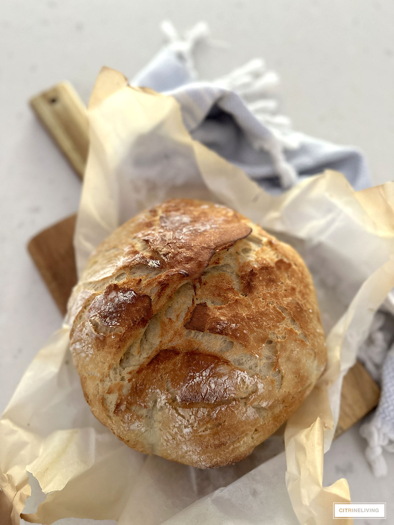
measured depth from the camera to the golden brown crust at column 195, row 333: 54.2cm
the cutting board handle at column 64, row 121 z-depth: 69.9cm
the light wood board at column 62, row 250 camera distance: 66.4cm
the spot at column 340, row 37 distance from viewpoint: 77.1cm
